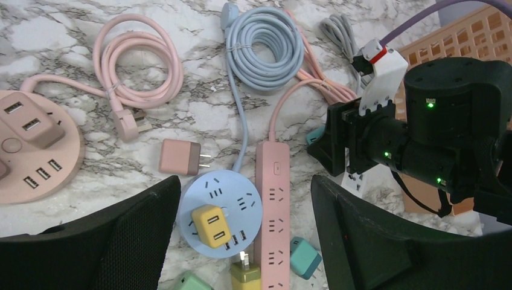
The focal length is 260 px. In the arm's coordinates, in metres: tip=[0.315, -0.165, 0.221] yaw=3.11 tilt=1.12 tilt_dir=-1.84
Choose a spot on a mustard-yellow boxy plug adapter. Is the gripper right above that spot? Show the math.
Mustard-yellow boxy plug adapter: pixel (246, 272)
Spot straight below the gripper: (178, 190)
Gap right in the image ≈ 0.079 m
Gap up in the image ≈ -0.099 m
Image right, in the arm's axes = (cos(yaw), sin(yaw)) = (cos(3.11), sin(3.11)) = (-1.000, 0.032)
Image up, in the arm's axes = (-sin(yaw), cos(yaw)) = (-0.032, -1.000)
Move = gap right * image right + gap up * image up = 0.079 * (-1.000, 0.032) + (-0.099) * (-0.032, -1.000) = (-0.076, 0.102) m
Target = tip + move = (0.315, -0.165) + (-0.076, 0.102) = (0.239, -0.063) m
Length of the move = sqrt((-0.076)^2 + 0.102^2) = 0.127 m
Lined up (within 0.02 m)? 0.127 >= 0.02, so no
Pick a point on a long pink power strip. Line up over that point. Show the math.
Long pink power strip: pixel (272, 151)
Spot straight below the gripper: (178, 190)
Gap right in the image ≈ 0.122 m
Gap up in the image ≈ 0.056 m
Image right, in the arm's axes = (cos(yaw), sin(yaw)) = (cos(3.11), sin(3.11)) = (-1.000, 0.032)
Image up, in the arm's axes = (-sin(yaw), cos(yaw)) = (-0.032, -1.000)
Move = gap right * image right + gap up * image up = 0.122 * (-1.000, 0.032) + 0.056 * (-0.032, -1.000) = (-0.124, -0.052) m
Target = tip + move = (0.315, -0.165) + (-0.124, -0.052) = (0.191, -0.217) m
Length of the move = sqrt((-0.124)^2 + (-0.052)^2) = 0.134 m
Lined up before moving (within 0.02 m)? 0.134 >= 0.02, so no
